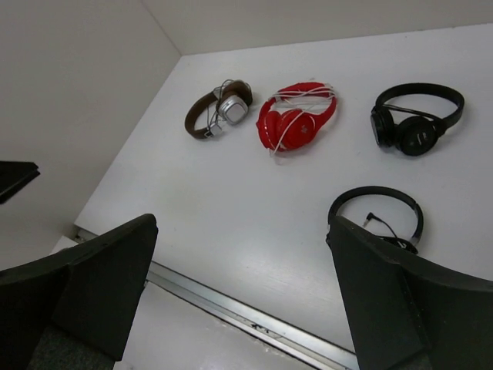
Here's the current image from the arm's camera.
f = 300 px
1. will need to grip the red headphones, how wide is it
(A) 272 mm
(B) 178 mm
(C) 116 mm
B
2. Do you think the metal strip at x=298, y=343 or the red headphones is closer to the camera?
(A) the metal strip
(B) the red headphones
A
